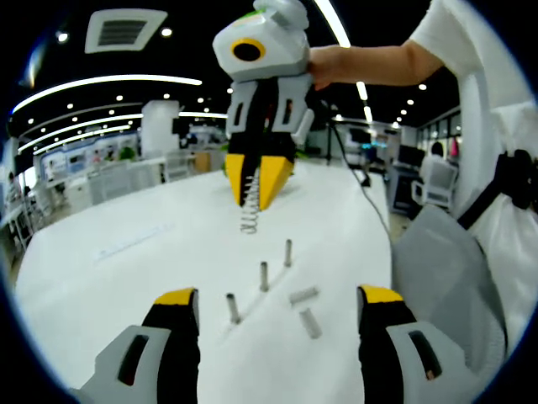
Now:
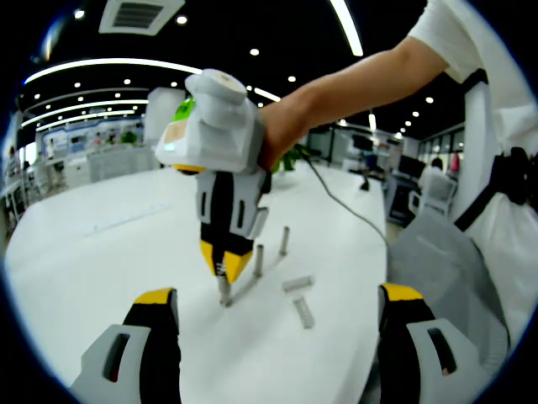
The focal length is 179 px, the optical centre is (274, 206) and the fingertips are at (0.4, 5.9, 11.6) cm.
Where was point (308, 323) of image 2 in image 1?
[314, 333]
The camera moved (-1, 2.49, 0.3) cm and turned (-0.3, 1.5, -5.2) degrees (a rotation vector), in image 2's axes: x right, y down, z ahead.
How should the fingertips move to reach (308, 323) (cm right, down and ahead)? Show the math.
Same point in image 1: (314, 333)
Lens distortion: too large to triangulate
Depth by eye: about 19.5 cm
Right of the camera: about 4.4 cm
Down from the camera: about 15.3 cm
From the fingertips = (right, down, depth) - fingertips = (4.4, 15.3, 19.5) - (0.4, 5.9, 11.6) = (4.0, 9.4, 7.9) cm
Between the fingers? no
